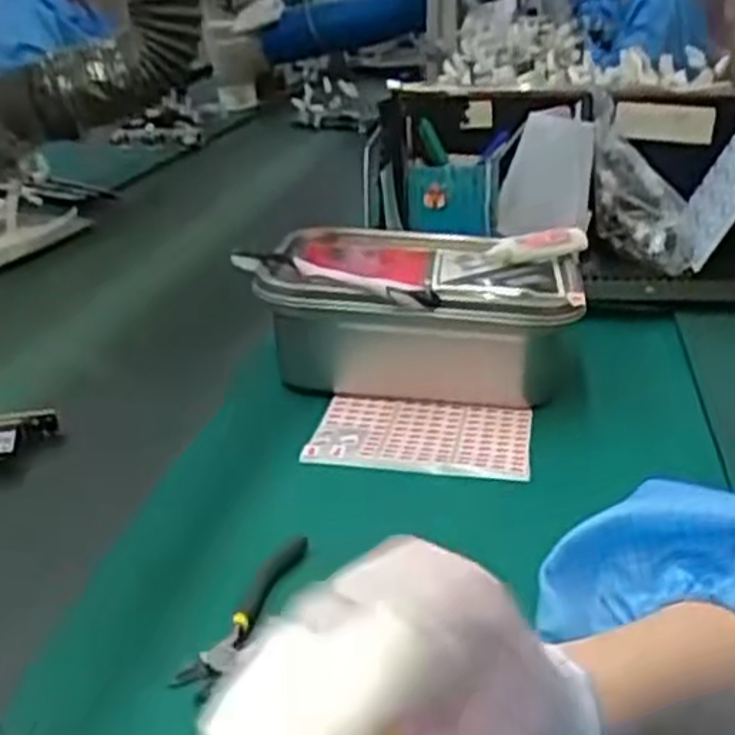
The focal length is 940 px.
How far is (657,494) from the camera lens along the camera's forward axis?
40.4cm

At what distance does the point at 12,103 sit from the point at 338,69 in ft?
4.927

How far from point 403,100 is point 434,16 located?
586 millimetres

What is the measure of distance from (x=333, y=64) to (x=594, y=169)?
1.669 meters

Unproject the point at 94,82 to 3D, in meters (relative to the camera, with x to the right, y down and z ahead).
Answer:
(-0.299, -0.313, 1.071)

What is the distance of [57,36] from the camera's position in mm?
2414

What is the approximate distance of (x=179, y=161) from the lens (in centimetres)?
157.1

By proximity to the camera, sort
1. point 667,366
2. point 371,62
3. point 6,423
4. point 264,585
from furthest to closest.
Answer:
point 371,62 > point 667,366 > point 6,423 > point 264,585

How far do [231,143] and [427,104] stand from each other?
830 mm

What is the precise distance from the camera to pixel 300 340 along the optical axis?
0.702 m

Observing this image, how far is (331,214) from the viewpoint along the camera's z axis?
5.535 ft

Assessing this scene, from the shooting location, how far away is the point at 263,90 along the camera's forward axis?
2.256 m

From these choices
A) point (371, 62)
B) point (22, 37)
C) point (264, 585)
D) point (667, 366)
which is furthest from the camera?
point (371, 62)

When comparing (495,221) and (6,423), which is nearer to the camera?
(6,423)

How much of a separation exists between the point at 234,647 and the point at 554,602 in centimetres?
15.7

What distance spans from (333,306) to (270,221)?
3.139 feet

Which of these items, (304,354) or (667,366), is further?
(667,366)

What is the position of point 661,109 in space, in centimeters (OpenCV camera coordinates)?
(31.4, -27.4, 100.3)

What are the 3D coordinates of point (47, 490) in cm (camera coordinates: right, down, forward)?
(-21.9, 8.5, 64.9)

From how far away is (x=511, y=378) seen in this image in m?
0.702

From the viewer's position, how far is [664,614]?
0.360m

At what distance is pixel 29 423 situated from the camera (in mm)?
666
